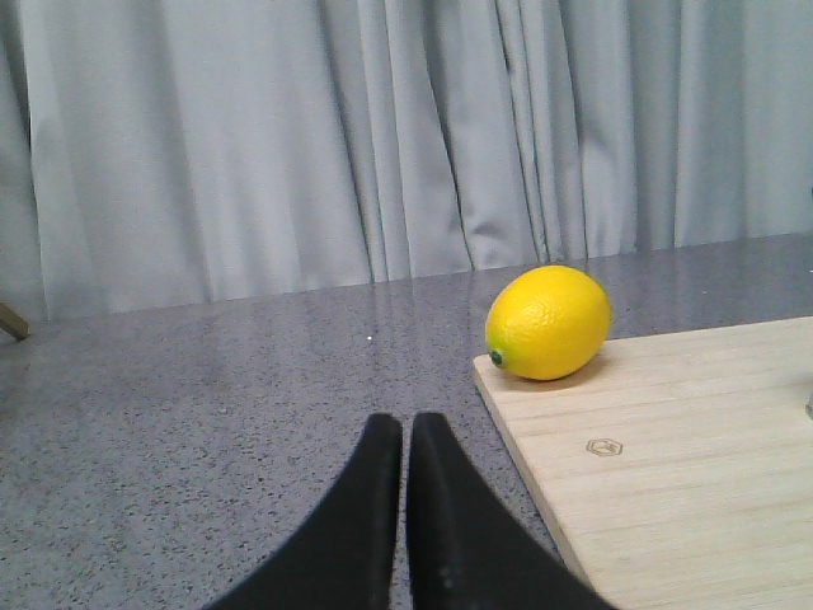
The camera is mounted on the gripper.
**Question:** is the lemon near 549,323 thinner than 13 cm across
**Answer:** Yep

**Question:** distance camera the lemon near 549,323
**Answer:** Roughly 35.8 cm

